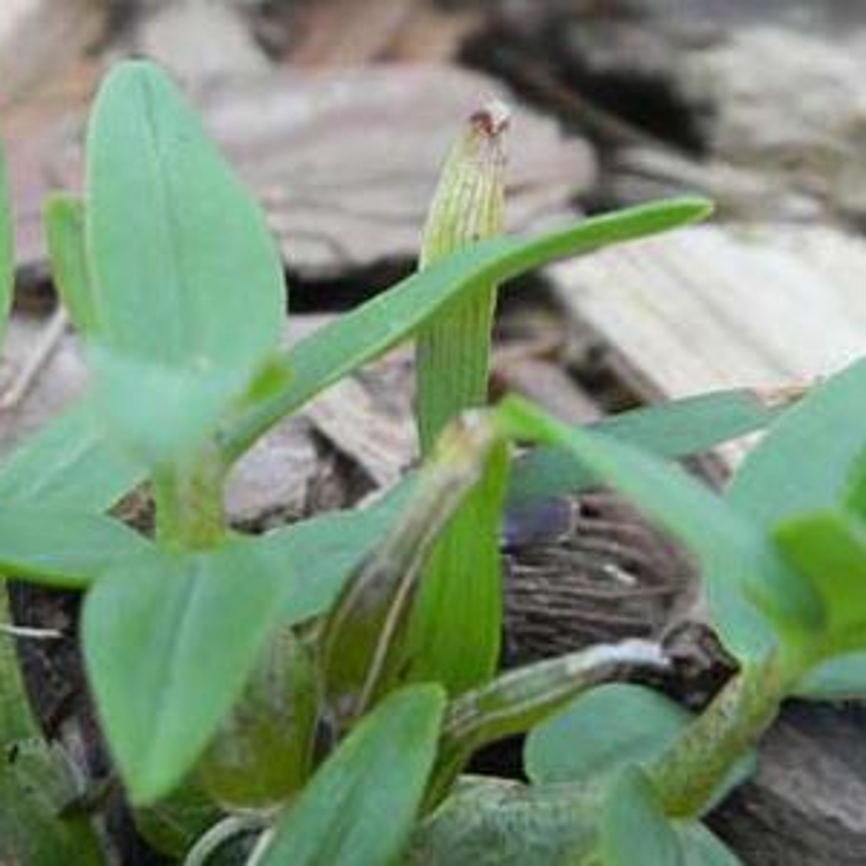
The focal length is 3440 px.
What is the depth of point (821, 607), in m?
0.223
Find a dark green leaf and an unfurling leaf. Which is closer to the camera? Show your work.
Dark green leaf: at (431, 298), depth ≈ 24.2 cm
Unfurling leaf: at (177, 650), depth ≈ 22.0 cm
Compare the depths: 22.0 < 24.2
Answer: unfurling leaf
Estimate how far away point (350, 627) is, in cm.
24.0
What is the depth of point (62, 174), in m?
0.370
